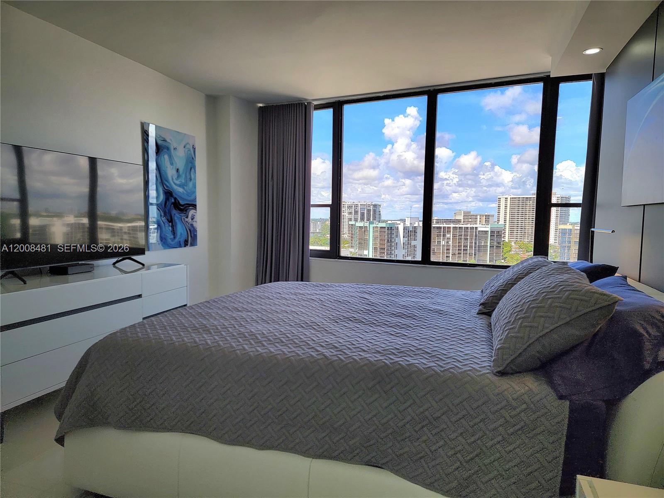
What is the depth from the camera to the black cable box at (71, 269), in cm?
320.3
